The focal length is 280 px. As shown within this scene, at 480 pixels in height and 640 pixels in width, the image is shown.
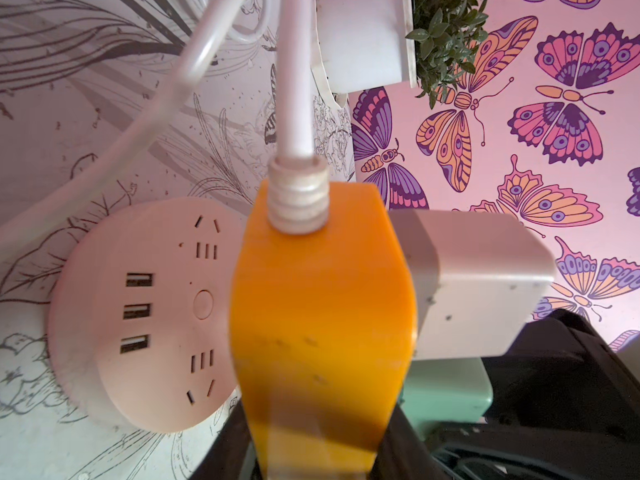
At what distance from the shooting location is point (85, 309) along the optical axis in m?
0.101

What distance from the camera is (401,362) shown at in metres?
0.048

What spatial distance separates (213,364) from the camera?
15.1 cm

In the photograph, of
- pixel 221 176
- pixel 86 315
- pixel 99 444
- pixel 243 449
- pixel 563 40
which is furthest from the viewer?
pixel 563 40

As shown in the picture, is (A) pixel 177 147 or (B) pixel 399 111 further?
(B) pixel 399 111

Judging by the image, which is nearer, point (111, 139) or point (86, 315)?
point (86, 315)

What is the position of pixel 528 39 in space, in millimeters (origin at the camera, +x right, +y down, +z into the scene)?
(400, -360, 526)

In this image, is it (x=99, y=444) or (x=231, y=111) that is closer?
(x=99, y=444)

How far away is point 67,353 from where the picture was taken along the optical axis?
10.5 centimetres

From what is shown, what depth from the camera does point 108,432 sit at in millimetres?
130

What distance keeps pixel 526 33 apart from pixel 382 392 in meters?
0.727

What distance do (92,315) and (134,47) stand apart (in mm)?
132

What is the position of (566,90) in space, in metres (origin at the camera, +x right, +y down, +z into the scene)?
(0.465, -0.264, 0.520)

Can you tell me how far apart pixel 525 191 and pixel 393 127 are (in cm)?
29.9

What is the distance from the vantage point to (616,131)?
1.663ft

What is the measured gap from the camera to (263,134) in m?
0.265

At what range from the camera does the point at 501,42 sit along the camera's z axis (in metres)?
0.539

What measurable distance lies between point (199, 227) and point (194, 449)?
0.130 meters

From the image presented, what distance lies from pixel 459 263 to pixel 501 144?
628 mm

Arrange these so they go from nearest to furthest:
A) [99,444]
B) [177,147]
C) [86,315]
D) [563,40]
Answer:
[86,315] → [99,444] → [177,147] → [563,40]

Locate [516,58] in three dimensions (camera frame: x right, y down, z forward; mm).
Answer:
(384, -331, 536)

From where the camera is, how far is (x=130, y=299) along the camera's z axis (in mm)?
112

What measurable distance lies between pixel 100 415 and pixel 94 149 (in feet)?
0.355
